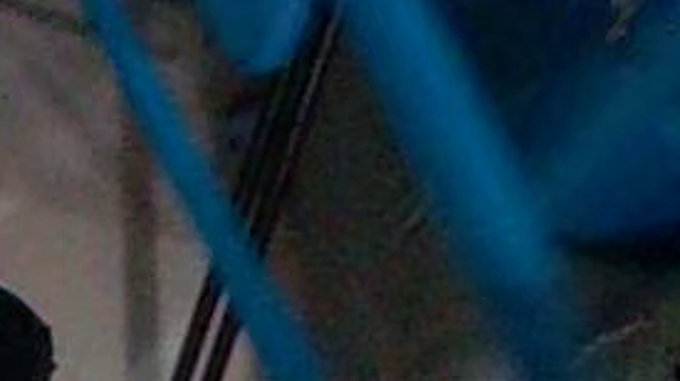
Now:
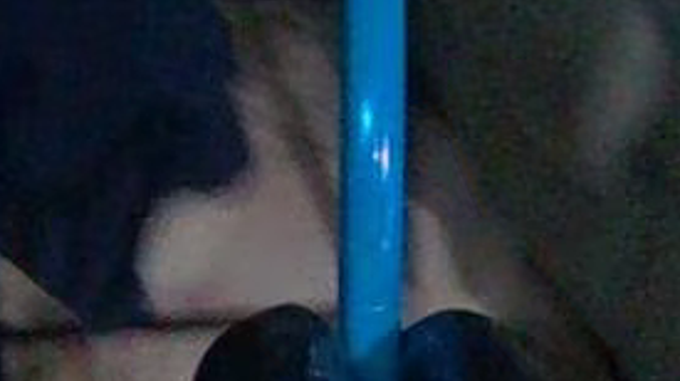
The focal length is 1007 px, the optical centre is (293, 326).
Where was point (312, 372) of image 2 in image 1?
on the gripper
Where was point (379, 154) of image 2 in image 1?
moved
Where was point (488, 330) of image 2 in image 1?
on the gripper
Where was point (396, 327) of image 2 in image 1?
on the gripper
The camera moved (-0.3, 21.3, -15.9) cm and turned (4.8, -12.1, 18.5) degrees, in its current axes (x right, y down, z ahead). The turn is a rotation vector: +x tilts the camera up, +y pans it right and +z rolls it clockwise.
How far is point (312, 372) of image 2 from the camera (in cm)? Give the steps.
Same point in image 1: it moves with the camera, so can't triangulate
Depth by eye ≈ 7.9 cm
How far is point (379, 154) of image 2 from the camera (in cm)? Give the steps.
Same point in image 1: it moved, so can't triangulate
Depth by eye ≈ 9.1 cm
